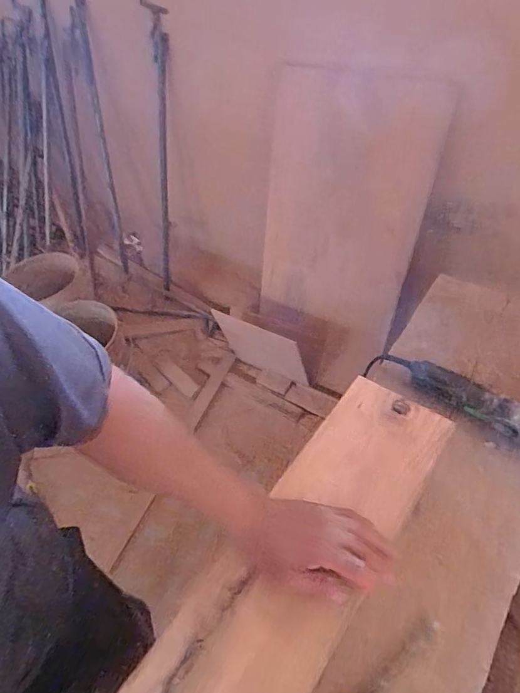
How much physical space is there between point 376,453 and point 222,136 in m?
1.439

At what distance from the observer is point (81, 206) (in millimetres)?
2233

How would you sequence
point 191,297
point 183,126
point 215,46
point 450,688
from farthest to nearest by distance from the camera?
point 191,297
point 183,126
point 215,46
point 450,688

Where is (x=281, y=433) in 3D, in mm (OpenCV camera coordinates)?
(78, 314, 1554)

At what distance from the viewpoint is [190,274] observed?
1.975 metres

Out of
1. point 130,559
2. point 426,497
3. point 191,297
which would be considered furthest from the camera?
point 191,297

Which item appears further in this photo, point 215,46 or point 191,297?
point 191,297

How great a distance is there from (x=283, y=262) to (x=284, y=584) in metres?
1.238

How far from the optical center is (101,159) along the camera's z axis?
2015mm

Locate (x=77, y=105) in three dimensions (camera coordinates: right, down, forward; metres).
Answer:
(-0.788, -1.040, 1.869)

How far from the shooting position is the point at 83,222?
2265 mm

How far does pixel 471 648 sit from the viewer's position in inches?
20.91

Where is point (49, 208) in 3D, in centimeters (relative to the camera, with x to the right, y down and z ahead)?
(-112.2, -73.5, 230.3)

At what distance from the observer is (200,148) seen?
171.2 cm

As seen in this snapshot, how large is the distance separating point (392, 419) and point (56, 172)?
219.8cm

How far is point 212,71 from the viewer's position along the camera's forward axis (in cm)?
145.9

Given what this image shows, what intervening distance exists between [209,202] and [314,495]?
5.117ft

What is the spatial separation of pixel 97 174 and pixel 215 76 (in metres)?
0.874

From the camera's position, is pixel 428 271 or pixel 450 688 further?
pixel 428 271

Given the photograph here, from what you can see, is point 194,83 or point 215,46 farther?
point 194,83

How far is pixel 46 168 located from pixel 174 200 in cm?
77.8

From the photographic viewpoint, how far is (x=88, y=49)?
1668mm

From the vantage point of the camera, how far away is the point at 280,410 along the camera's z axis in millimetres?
1588
